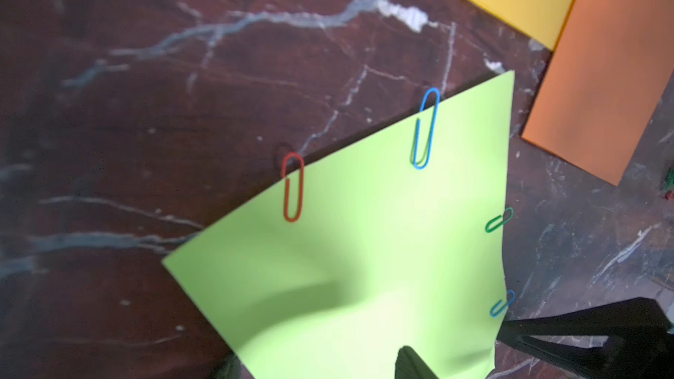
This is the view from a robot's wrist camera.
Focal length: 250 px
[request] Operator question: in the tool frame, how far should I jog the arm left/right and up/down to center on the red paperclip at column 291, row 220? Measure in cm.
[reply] The alignment correction needed for the red paperclip at column 291, row 220 in the gripper's own frame is 1.0 centimeters to the left and 4.7 centimeters up.
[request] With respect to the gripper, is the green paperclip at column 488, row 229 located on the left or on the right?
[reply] Right, that's it.
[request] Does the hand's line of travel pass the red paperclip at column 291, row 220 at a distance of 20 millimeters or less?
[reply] No
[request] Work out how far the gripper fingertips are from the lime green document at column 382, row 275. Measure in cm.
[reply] The lime green document at column 382, row 275 is 4.3 centimeters away.
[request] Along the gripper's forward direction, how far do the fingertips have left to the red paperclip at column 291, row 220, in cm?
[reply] 1.6 centimeters in the pointing direction.
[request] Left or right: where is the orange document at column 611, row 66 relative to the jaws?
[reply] Easy: right.
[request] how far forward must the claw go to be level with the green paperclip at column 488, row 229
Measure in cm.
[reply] Looks like 5.8 centimeters.
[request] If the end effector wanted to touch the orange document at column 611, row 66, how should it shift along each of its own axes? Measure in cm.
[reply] It's 16.6 centimeters to the right, 9.6 centimeters up and 9.9 centimeters forward.
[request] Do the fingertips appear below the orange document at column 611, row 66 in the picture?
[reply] Yes.
